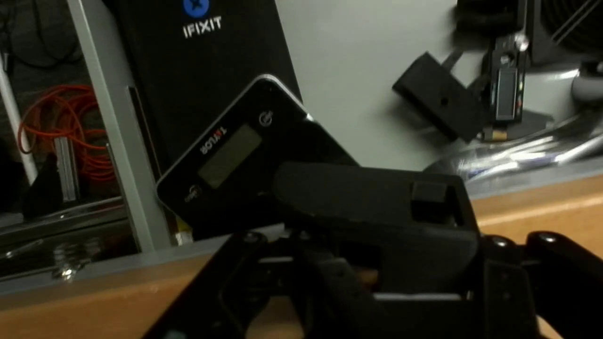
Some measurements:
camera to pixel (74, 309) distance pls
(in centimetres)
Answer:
About 20.0 centimeters.
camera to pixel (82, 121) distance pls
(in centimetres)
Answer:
114.9 centimeters, roughly.
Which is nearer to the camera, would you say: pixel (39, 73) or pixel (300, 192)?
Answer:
pixel (300, 192)
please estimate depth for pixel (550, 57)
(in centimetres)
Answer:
29.2 centimeters from the camera.
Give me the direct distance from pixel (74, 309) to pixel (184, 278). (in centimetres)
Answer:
Best guess: 6.9 centimeters.
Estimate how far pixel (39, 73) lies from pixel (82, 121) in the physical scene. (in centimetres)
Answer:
Looks like 22.0 centimeters.
